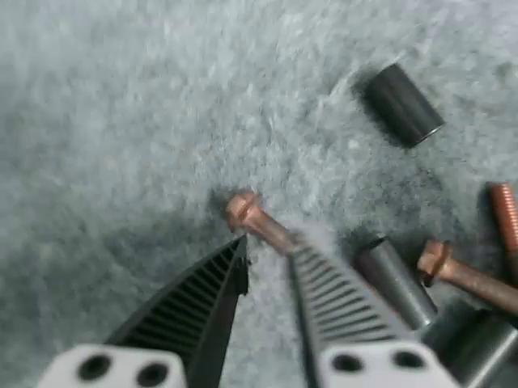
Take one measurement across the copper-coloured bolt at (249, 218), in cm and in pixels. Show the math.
Physical size ≈ 2.9 cm
Edge pixels: (232, 199), (279, 252)
Apparent size = √((279 − 232)² + (252 − 199)²) = 71 px
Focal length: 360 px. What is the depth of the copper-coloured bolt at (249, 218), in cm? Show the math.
Distance from the camera = focal length × physical size / apparent size = 360 × 2.9 / 71 = 14.7 cm
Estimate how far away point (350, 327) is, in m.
0.085
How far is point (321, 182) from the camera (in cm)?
15.8
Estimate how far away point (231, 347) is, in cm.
14.7
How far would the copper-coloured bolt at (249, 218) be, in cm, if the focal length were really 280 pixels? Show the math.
Distance from the camera = focal length × physical size / apparent size = 280 × 2.9 / 71 = 11.4 cm
